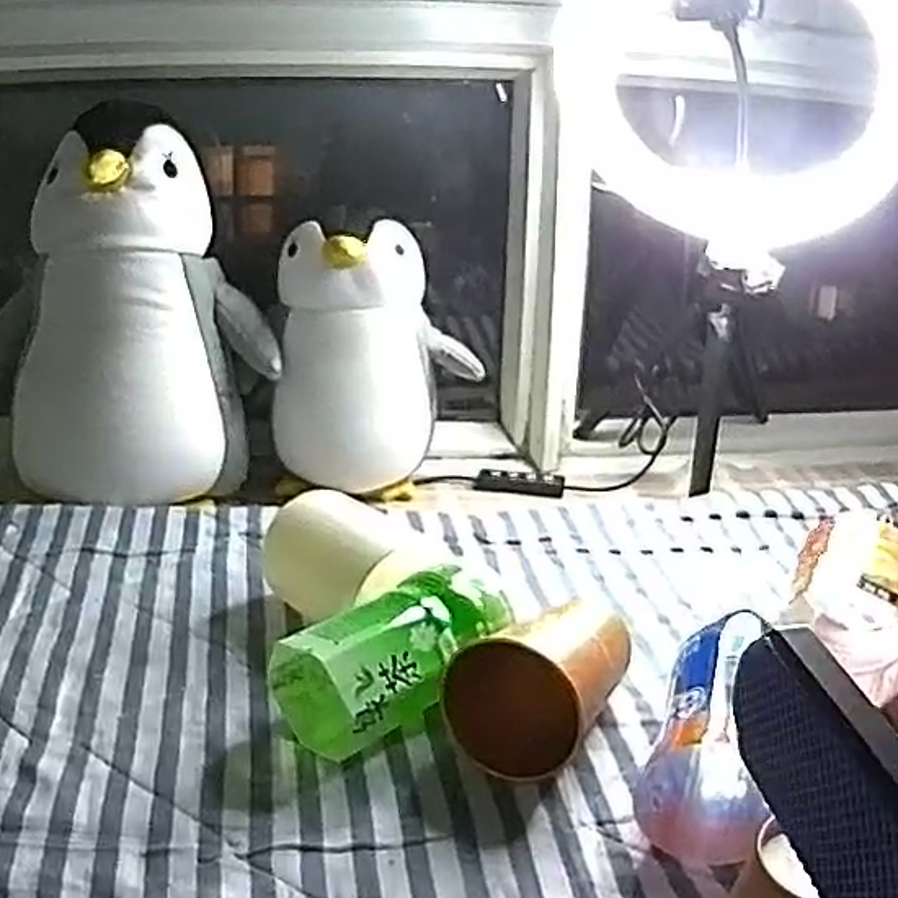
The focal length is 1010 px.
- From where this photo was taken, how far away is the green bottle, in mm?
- 440 mm
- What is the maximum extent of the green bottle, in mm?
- 126 mm
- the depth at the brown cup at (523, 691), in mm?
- 443 mm
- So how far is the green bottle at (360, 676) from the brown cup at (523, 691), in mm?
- 78 mm
